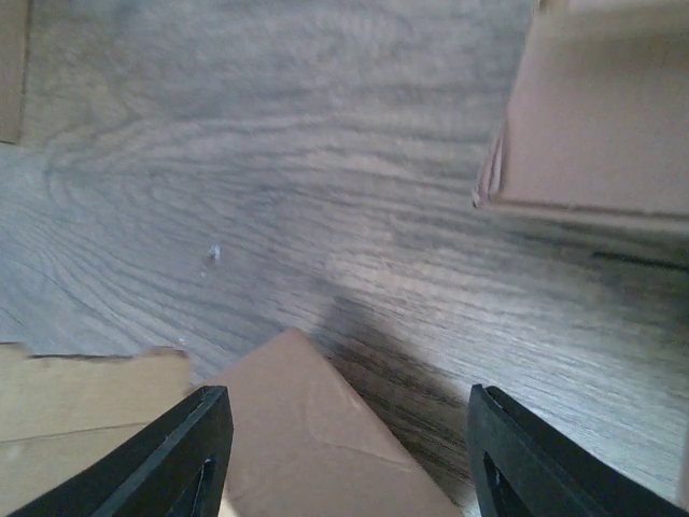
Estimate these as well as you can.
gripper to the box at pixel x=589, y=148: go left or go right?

Right

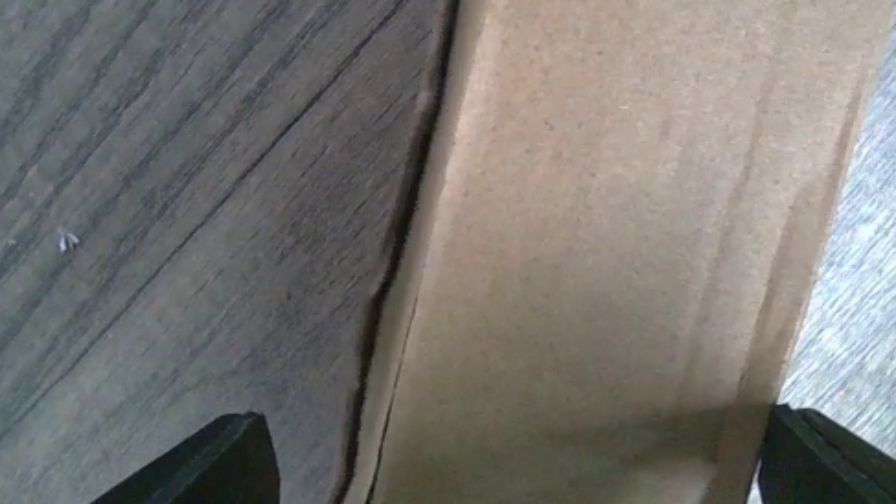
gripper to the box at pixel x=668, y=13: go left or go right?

Right

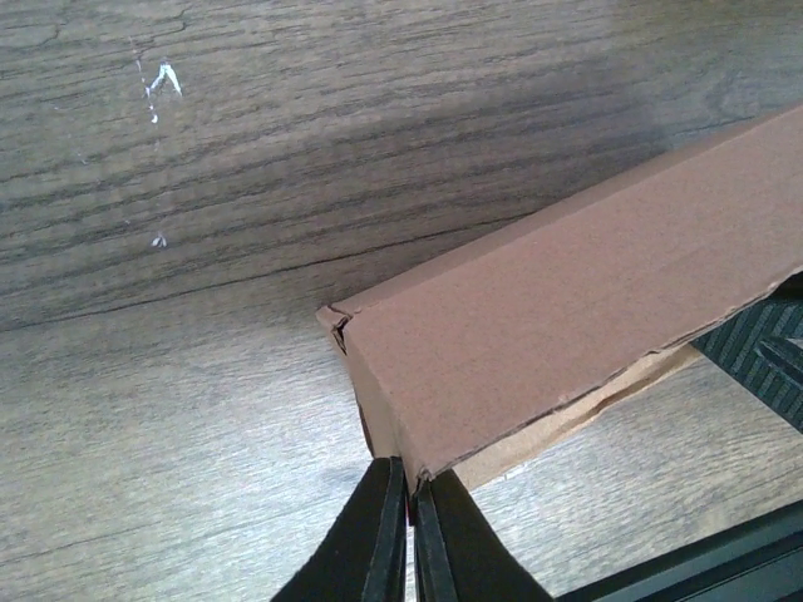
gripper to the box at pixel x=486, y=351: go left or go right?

Right

